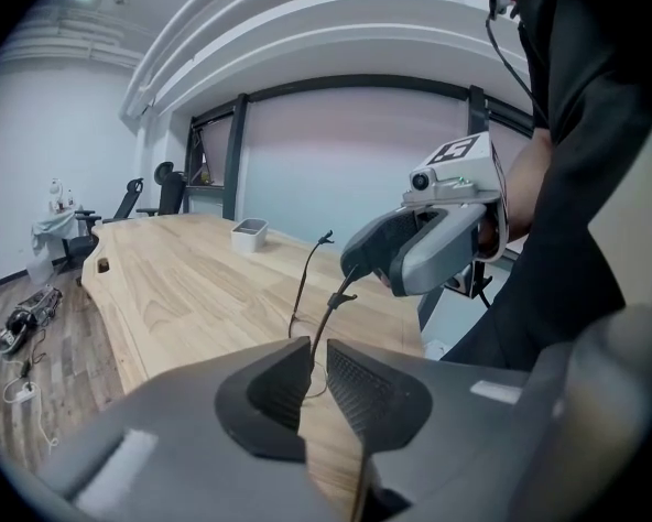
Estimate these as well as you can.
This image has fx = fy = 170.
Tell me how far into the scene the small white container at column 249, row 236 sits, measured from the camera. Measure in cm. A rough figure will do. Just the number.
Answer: 50
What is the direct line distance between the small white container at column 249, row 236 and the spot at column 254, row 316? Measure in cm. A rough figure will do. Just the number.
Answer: 32
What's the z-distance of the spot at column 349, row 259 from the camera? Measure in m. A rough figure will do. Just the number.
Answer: 0.13
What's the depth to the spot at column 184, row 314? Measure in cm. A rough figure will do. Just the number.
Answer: 21
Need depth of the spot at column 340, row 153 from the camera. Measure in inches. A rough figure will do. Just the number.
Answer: 38
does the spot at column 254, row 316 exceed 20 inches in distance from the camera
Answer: no
